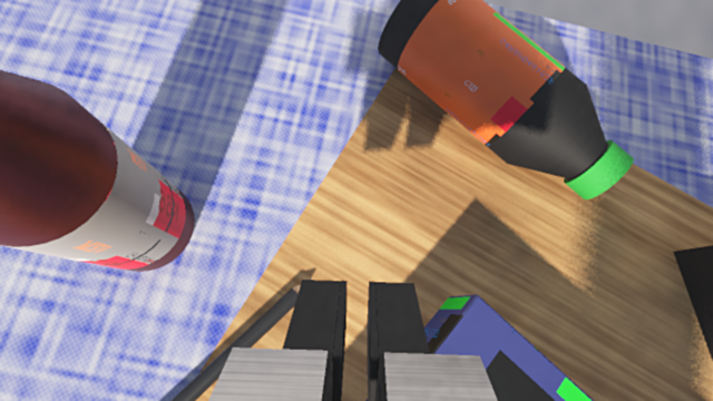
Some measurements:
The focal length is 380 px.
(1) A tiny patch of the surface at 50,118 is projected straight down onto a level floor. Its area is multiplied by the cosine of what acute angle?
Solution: Approx. 69 degrees.
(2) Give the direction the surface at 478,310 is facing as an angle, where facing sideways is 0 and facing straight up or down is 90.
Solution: Approx. 90 degrees.
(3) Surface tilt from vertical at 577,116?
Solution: Approx. 62 degrees.
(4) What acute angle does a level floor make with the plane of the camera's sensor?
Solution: Approx. 17 degrees.
